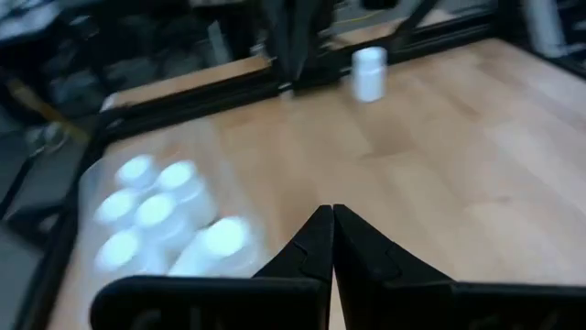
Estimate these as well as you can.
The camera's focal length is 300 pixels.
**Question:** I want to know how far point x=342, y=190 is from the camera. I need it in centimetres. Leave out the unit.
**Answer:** 34.7

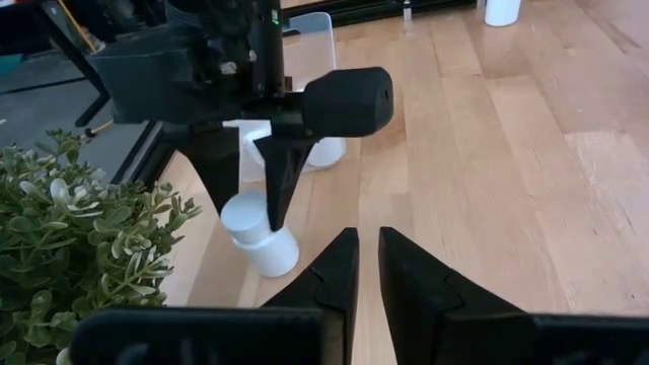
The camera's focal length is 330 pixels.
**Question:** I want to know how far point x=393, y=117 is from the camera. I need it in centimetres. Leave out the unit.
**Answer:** 36.7

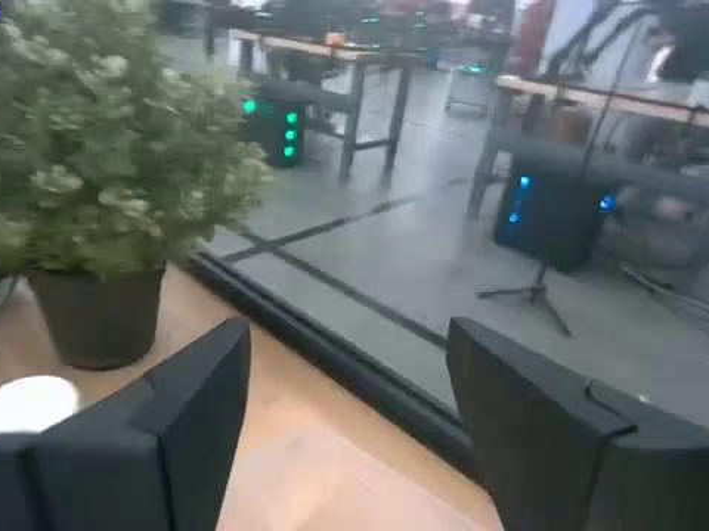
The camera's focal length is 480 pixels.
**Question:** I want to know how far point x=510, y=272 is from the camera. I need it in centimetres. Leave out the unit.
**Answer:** 250.5

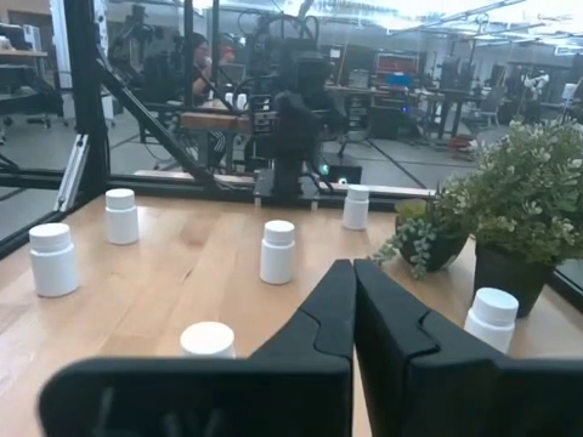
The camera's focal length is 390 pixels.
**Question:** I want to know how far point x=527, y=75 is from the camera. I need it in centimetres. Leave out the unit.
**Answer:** 420.4

